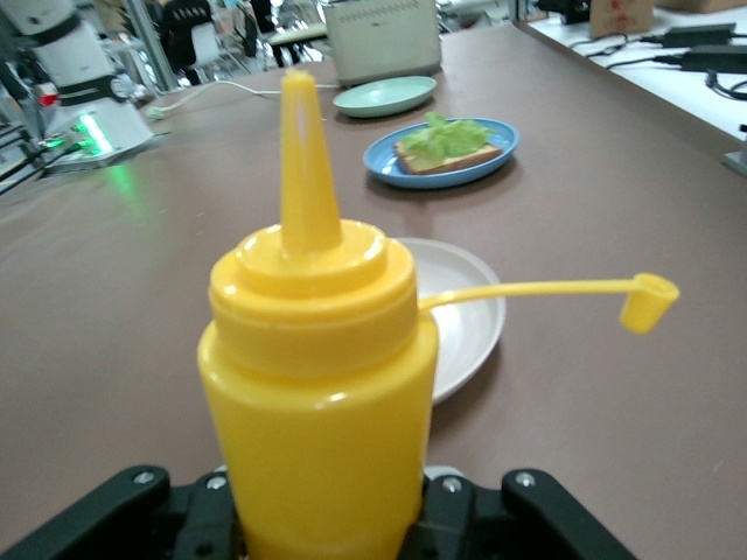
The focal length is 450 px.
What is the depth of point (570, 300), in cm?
34.2
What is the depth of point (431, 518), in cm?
9.9
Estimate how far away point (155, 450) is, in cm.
30.0
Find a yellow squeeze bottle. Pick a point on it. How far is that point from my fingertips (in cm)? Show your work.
Where the fingertips would meet: pixel (346, 446), depth ≈ 16.4 cm
Yellow squeeze bottle: pixel (314, 396), depth ≈ 7.5 cm
Forward = object depth − fingertip depth = 7.5 − 16.4 = -8.9 cm
Right of the fingertips ≈ 0.1 cm
Down from the fingertips ≈ -4.1 cm
Distance = √(forward² + right² + down²) = √((-8.9)² + 0.1² + (-4.1)²) = 9.8 cm
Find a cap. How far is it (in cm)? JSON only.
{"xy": [648, 301], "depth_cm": 12.7}
